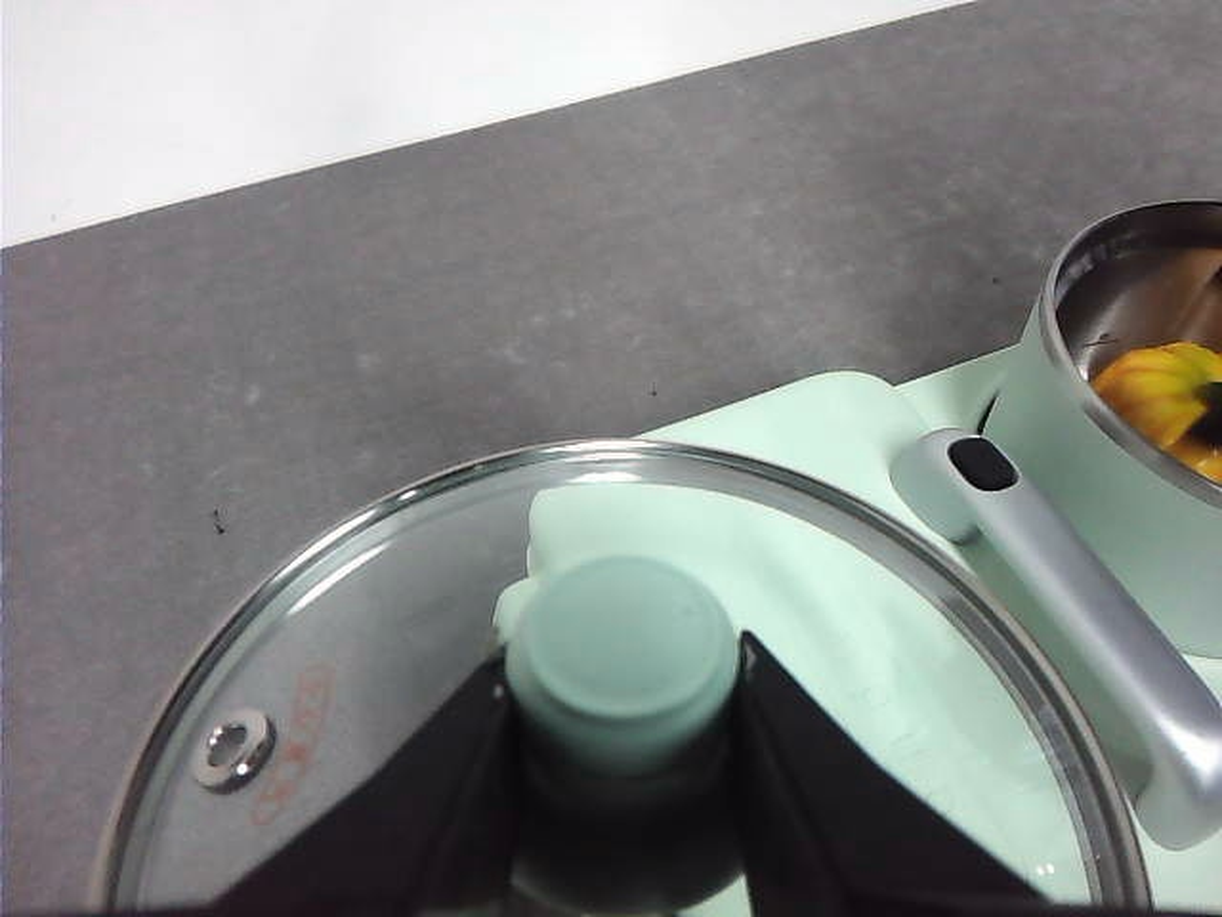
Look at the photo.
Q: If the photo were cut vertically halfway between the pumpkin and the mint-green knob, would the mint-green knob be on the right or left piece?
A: left
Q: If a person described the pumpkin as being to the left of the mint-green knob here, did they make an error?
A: yes
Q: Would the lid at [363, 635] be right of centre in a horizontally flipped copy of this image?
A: yes
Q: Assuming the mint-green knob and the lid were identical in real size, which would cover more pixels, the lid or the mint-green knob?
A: the mint-green knob
